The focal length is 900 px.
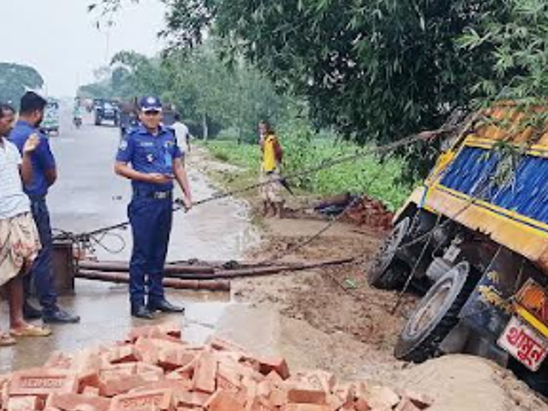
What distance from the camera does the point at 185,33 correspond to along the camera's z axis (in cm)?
1354

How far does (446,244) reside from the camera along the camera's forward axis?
919cm

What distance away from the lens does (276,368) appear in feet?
16.9

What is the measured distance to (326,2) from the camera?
10.6m

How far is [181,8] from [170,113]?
5.22m

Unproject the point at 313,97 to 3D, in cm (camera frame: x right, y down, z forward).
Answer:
(60, -159, 1349)

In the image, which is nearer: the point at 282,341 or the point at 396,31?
the point at 282,341

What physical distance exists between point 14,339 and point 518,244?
12.6 ft

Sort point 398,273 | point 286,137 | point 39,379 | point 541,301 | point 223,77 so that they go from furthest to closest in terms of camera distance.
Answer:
1. point 223,77
2. point 286,137
3. point 398,273
4. point 541,301
5. point 39,379

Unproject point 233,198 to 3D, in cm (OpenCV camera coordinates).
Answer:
(-85, -13, 1936)

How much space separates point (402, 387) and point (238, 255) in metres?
6.34

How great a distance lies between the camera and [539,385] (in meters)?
6.55

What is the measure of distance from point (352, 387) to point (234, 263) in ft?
16.1

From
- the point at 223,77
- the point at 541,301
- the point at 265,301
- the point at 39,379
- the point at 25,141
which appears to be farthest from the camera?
the point at 223,77

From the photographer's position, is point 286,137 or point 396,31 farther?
point 286,137

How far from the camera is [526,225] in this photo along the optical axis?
625 cm

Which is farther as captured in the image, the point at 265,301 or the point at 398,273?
the point at 398,273

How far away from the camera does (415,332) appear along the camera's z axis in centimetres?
694

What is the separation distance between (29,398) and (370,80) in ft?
27.5

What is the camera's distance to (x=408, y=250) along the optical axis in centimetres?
1004

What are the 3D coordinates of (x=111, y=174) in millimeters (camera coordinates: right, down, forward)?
(-4214, -796, 24313)

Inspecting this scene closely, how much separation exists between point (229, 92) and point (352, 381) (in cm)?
3655

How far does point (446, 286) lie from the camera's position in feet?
23.8
